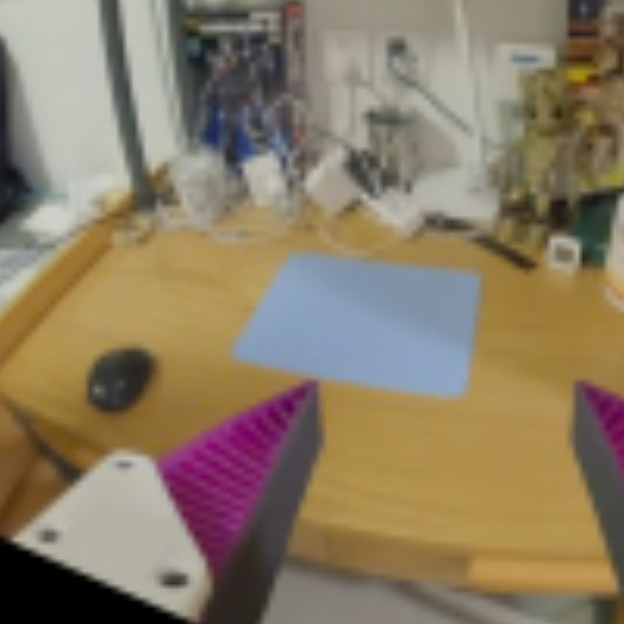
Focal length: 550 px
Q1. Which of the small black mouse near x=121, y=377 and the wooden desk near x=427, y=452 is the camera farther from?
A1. The more distant is the small black mouse.

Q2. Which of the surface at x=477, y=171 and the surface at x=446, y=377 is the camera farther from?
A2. The more distant is the surface at x=477, y=171.

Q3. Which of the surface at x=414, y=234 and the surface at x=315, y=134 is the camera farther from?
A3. The more distant is the surface at x=315, y=134.

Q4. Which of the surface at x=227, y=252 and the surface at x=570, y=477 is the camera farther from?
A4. The more distant is the surface at x=227, y=252.

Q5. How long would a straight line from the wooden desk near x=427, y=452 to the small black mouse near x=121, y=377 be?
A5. Somewhere around 0.334 meters.

